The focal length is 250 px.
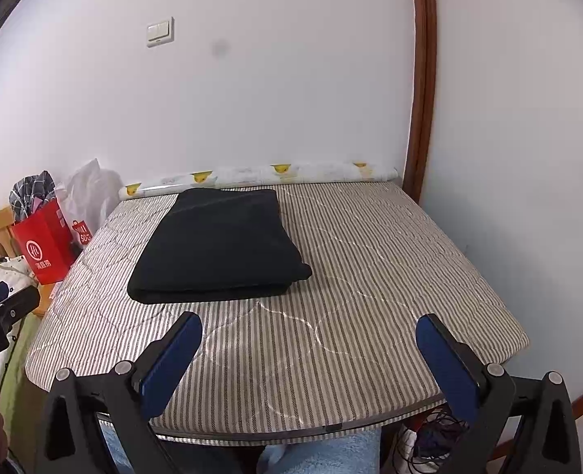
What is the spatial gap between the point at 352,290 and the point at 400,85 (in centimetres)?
67.4

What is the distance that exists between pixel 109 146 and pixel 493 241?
3.855 ft

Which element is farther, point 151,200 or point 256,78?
point 151,200

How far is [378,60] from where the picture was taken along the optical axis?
60.2 cm

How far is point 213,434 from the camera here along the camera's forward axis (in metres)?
0.21

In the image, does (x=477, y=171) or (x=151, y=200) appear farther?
(x=151, y=200)

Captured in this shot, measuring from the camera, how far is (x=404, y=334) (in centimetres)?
31.5

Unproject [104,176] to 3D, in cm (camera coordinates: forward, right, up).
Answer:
(66.4, -63.2, 20.4)

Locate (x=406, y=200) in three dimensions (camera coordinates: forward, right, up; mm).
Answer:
(656, 321, 104)

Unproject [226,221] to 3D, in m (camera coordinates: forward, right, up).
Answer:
(0.447, -0.117, 0.027)

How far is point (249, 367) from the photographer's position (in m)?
0.29

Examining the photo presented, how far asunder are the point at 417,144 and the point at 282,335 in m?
0.73

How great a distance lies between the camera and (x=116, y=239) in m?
0.53

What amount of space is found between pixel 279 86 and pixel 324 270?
21.31 inches

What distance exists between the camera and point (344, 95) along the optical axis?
0.67 metres

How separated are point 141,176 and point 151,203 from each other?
0.478 feet

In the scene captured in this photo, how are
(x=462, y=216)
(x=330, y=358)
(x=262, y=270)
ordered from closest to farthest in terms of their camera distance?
(x=330, y=358) < (x=262, y=270) < (x=462, y=216)

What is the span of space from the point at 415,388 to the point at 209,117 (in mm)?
794

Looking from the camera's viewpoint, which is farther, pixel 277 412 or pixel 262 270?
pixel 262 270

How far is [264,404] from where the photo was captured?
9.62 inches

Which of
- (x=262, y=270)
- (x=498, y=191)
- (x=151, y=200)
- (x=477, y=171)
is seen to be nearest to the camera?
(x=262, y=270)

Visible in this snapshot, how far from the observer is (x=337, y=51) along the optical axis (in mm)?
586

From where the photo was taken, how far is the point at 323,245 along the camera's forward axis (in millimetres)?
491
